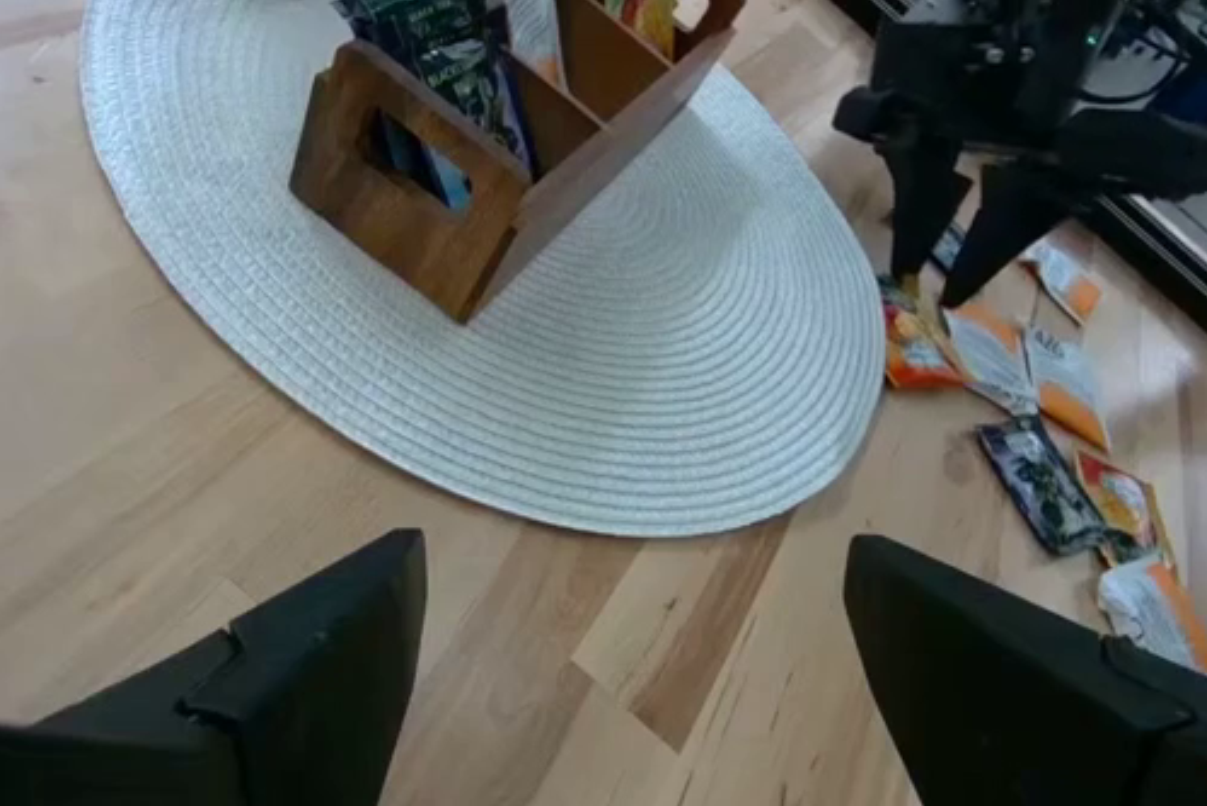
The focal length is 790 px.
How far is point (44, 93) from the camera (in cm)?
25.4
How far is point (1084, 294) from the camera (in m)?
0.571
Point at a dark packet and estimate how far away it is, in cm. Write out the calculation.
Pixel: (1029, 465)
Edge pixels: (1003, 424), (1082, 548)
Size in the image = √((1082 − 1003)² + (548 − 424)²) = 147 px
Real size ≈ 7.3 cm
Distance from the camera = focal length × real size / size in the image = 790 × 7.3 / 147 = 39.2 cm
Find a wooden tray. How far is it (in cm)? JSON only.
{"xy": [455, 250], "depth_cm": 26.5}
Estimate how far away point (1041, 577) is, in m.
0.369
